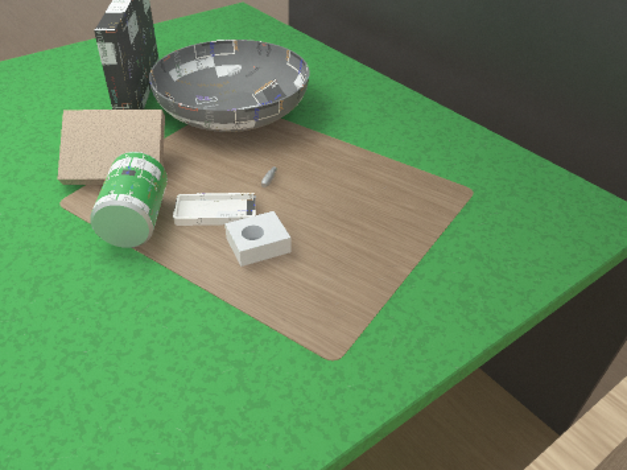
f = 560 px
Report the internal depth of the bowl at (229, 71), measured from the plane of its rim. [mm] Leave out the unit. 69
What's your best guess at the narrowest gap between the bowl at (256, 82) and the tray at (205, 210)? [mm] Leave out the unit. 127
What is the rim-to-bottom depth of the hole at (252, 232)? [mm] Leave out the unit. 20
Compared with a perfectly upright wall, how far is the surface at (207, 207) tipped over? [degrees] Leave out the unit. 90
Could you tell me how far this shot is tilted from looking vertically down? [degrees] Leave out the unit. 49
